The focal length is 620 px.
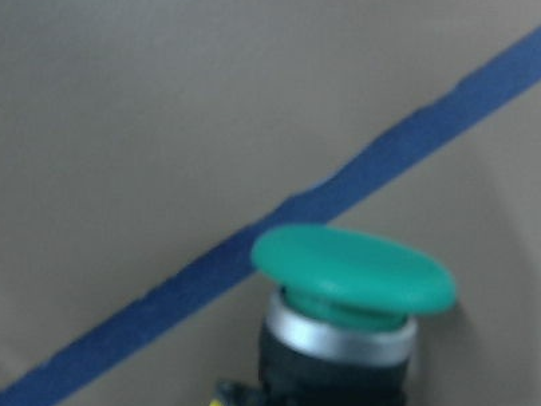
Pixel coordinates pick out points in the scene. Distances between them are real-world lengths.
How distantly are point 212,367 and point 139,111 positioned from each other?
59mm

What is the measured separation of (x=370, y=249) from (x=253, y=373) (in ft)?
0.15

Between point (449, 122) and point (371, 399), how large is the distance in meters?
0.06

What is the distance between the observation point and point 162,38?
5.15 inches

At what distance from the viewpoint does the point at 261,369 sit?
118mm

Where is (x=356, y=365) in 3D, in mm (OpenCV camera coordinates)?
(15, 29, 108)

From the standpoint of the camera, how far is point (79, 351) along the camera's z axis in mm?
136

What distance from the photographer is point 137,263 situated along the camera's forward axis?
0.14 meters

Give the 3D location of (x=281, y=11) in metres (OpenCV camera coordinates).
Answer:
(0.002, -0.040, 0.133)

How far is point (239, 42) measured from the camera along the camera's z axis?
0.435 ft

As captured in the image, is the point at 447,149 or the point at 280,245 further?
the point at 447,149

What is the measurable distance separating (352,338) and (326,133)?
1.89 inches

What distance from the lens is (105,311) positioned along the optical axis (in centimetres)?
13.6

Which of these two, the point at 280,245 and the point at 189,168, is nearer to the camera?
the point at 280,245

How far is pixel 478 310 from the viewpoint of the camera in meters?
0.14

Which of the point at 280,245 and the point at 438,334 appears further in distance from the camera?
the point at 438,334

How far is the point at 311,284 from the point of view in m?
0.10

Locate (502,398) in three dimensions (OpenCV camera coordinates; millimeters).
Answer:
(56, 47, 147)

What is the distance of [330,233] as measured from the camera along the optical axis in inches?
4.67

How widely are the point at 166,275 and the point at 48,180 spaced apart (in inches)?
1.26

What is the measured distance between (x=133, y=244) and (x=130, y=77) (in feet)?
0.12
